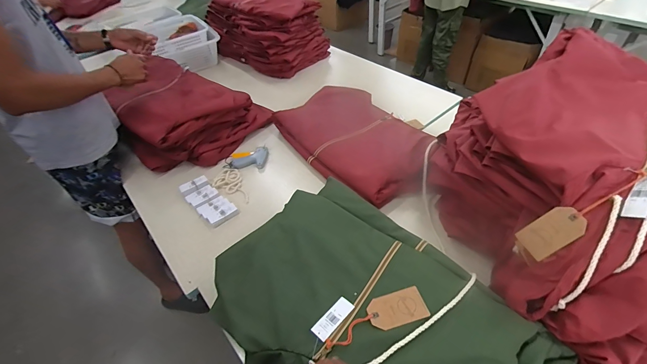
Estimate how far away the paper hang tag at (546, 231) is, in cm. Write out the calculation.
Edge pixels: (518, 253), (581, 213)
Physical size ~ 13.0 cm
Size in pixels = sqrt((581 - 518)**2 + (253 - 213)**2) = 75 px
Focal length ~ 310 px
Depth = focal length * physical size / size in pixels = 310 * 13.0 / 75 = 53.7 cm
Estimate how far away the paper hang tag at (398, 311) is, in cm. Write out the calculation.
Edge pixels: (370, 320), (425, 303)
Physical size ~ 10.1 cm
Size in pixels = sqrt((425 - 370)**2 + (320 - 303)**2) = 58 px
Depth = focal length * physical size / size in pixels = 310 * 10.1 / 58 = 54.0 cm
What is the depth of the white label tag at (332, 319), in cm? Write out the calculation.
Edge pixels: (349, 301), (316, 336)
Physical size ~ 8.5 cm
Size in pixels = sqrt((349 - 316)**2 + (336 - 301)**2) = 48 px
Depth = focal length * physical size / size in pixels = 310 * 8.5 / 48 = 54.9 cm
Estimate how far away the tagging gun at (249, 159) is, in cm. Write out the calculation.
Edge pixels: (226, 162), (266, 162)
Physical size ~ 13.6 cm
Size in pixels = 266 - 226 = 40 px
Depth = focal length * physical size / size in pixels = 310 * 13.6 / 40 = 105.4 cm
